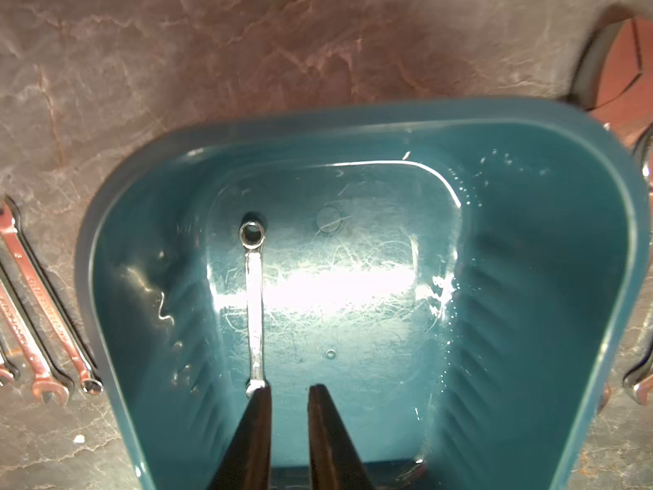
sideways offset of the small chrome wrench located at column 3, row 373 from fingertips (meters): left by 0.185
gripper advance to level with the small chrome wrench located at column 3, row 373 (meters): 0.059
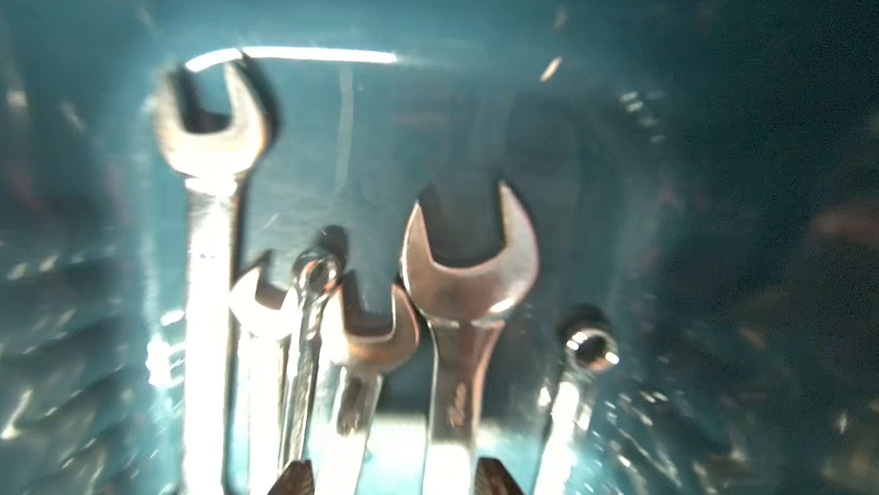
sideways offset of the silver open-ended wrench located at column 466, row 301 from fingertips (meters): right by 0.021
gripper advance to level with the silver open-ended wrench located at column 466, row 301 (meters): 0.027
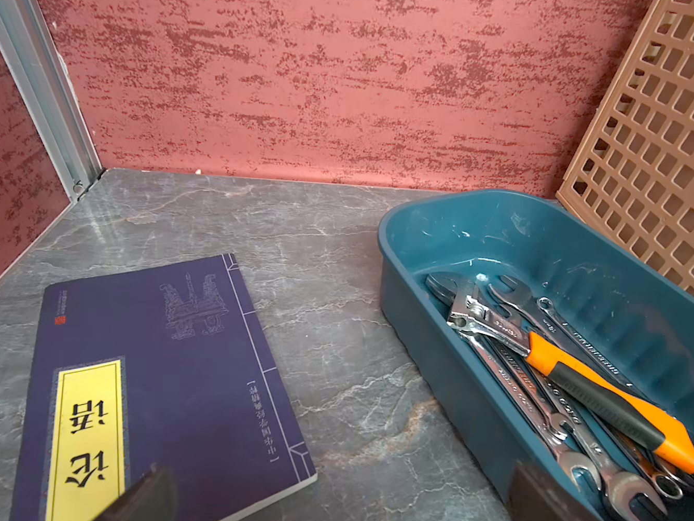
sideways offset of the wrench located at column 575, row 465 from fingertips (meters): right by 0.133
gripper advance to level with the wrench located at column 575, row 465 (meters): 0.071
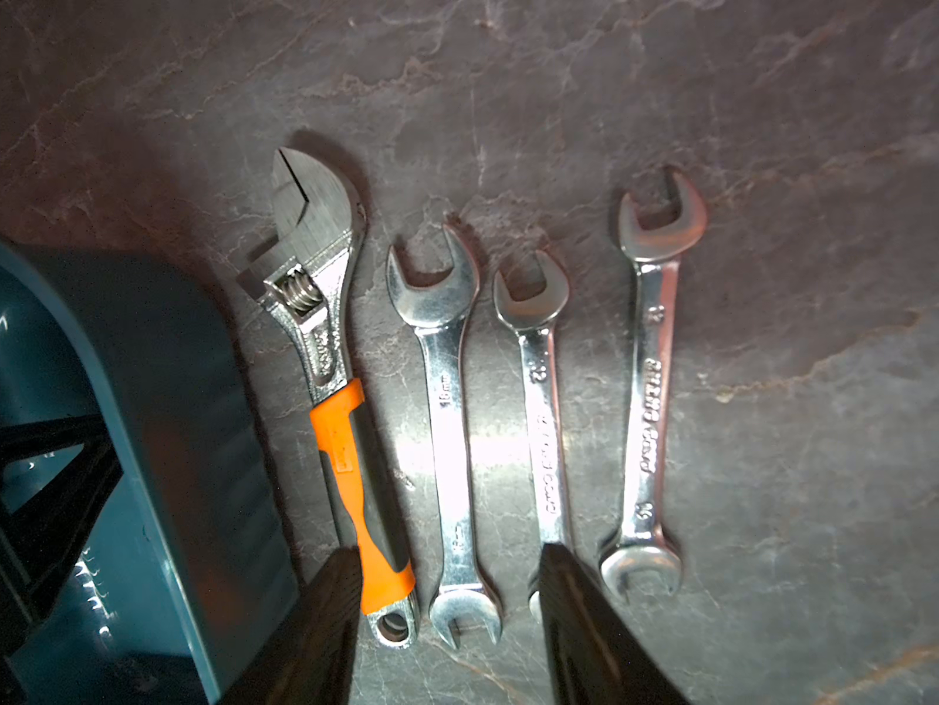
sideways offset of the orange grip from fingertips (meters): left by 0.032
gripper advance to level with the open-ended wrench located at column 434, row 309 (meters): 0.076
